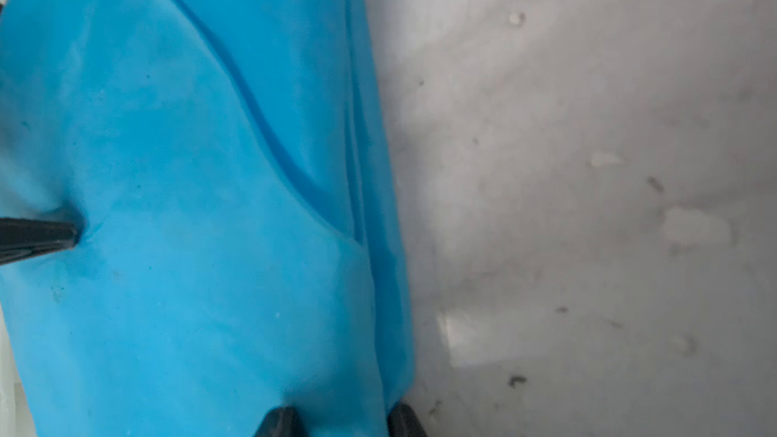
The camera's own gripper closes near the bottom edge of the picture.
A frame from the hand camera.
What side-to-side motion aligns the claw with the blue fabric @ (169, 109), in centimetres?
Left 4.4 centimetres
Up or down relative to the camera picture to get the arm pointing at the blue fabric @ (169, 109)?
Up
Would the hand remain short of the blue fabric @ (169, 109) following a 1 centimetre forward move along its axis? (Y/N)
Y
